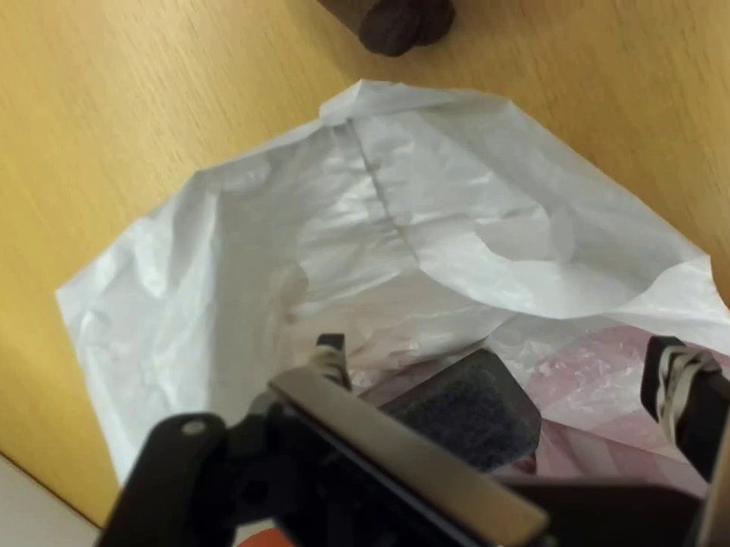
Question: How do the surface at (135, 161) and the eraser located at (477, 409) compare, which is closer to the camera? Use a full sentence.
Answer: Of the eraser located at (477, 409) and the surface at (135, 161), the one nearer the lens is the eraser located at (477, 409).

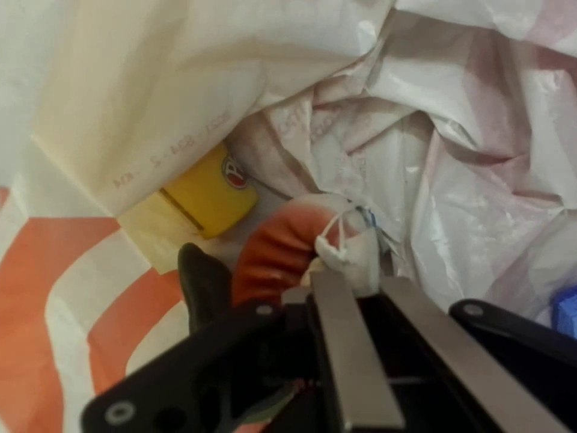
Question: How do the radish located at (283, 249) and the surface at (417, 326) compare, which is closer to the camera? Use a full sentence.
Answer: Of the surface at (417, 326) and the radish located at (283, 249), the one nearer the lens is the surface at (417, 326).

